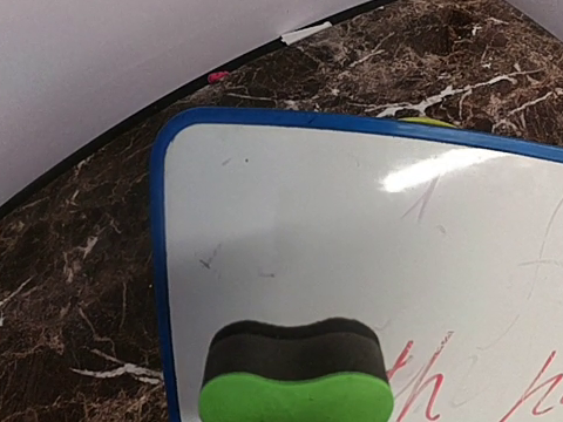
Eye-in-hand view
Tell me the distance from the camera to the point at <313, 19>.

Somewhere near 44.1 cm.

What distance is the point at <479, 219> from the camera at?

Looks like 13.0 cm.

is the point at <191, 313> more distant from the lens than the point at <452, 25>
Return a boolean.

false

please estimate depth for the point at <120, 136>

It's 35.3 cm away.

